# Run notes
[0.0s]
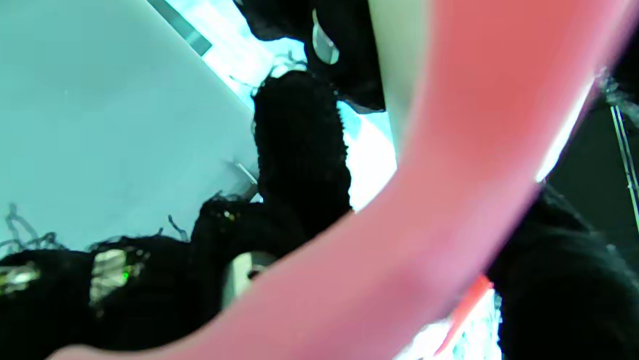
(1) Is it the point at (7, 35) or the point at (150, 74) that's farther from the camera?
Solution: the point at (150, 74)
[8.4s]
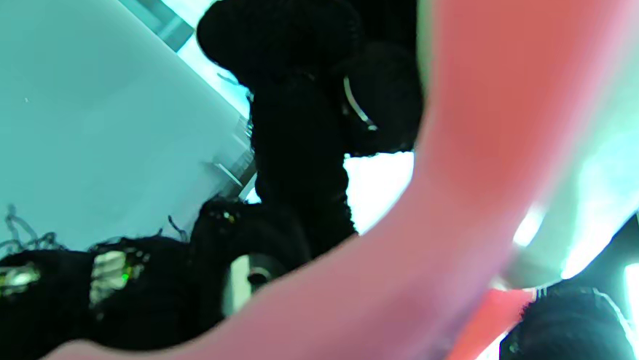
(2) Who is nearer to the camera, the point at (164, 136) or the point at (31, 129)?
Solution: the point at (31, 129)
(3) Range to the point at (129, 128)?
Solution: 183mm
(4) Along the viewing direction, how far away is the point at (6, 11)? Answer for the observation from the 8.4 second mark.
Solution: 152mm
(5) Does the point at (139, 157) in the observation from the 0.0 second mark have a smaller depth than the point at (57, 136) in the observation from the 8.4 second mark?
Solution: no
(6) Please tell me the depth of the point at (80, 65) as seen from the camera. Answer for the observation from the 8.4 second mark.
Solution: 171mm
